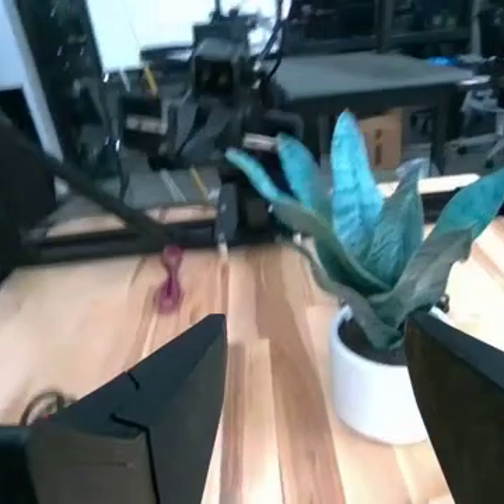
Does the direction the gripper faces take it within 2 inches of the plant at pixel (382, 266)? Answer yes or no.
No.

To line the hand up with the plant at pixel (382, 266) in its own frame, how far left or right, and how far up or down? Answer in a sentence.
It's 2.3 inches right and 2.3 inches down in the gripper's frame.

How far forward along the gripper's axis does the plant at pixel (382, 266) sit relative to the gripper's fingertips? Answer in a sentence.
The plant at pixel (382, 266) is 7.2 inches ahead.

